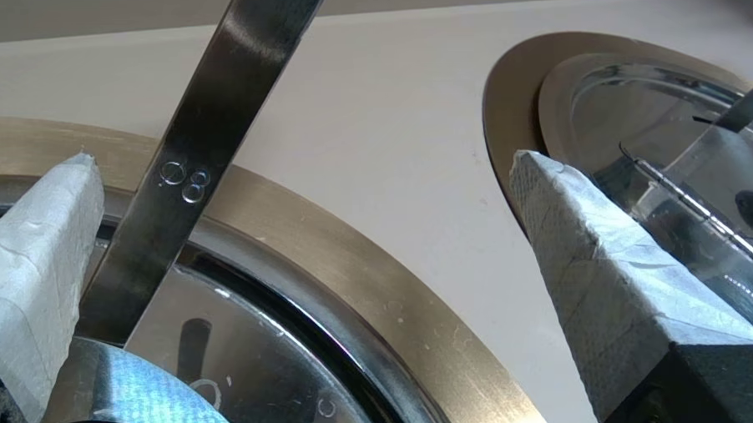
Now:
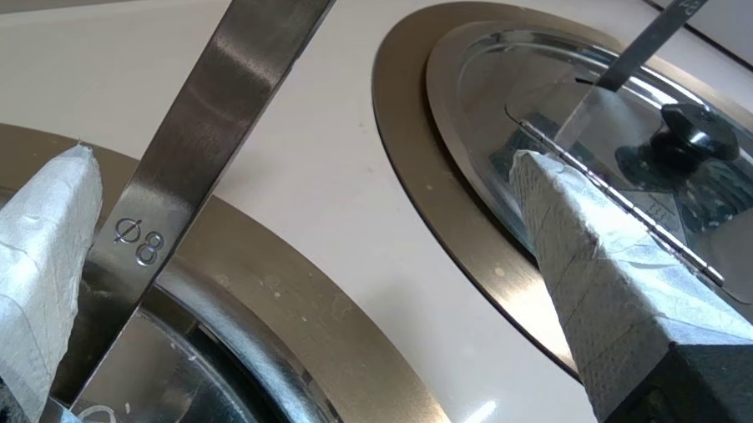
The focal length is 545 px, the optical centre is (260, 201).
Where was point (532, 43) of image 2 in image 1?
[647, 78]
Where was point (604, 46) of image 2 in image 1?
[724, 83]
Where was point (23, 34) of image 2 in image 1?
[157, 51]
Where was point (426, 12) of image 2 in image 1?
[536, 42]
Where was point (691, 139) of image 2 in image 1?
out of view
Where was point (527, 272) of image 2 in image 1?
hidden
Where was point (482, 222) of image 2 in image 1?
hidden
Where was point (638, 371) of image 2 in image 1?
on the gripper
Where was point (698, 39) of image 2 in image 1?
out of view
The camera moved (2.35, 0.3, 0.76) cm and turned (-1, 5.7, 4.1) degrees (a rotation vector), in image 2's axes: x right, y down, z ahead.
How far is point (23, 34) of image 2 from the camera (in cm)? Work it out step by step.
Match in image 1: (157, 51)
Lens distortion: small
Corrected for the turn = (157, 51) rotated by (1, -5.7, -4.1) degrees = (88, 47)
Parallax in x = 88 − 23 = 65 px
Pixels from centre = 88 − 260 = -172 px
Depth = (focal length × move right − pixels from centre × move ahead) ÷ parallax = (545 × 2.35 − (-172) × 0.76) ÷ 65 = (1280.75 − (-130.72)) ÷ 65 = 1411.47 ÷ 65 = 21.7 cm
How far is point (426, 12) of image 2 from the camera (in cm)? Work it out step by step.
Match in image 1: (536, 42)
Lens distortion: small
Corrected for the turn = (536, 42) rotated by (1, -5.7, -4.1) degrees = (461, 22)
Parallax in x = 461 − 426 = 35 px
Pixels from centre = 461 − 260 = 201 px
Depth = (focal length × move right − pixels from centre × move ahead) ÷ parallax = (545 × 2.35 − 201 × 0.76) ÷ 35 = (1280.75 − 152.76) ÷ 35 = 1127.99 ÷ 35 = 32.2 cm
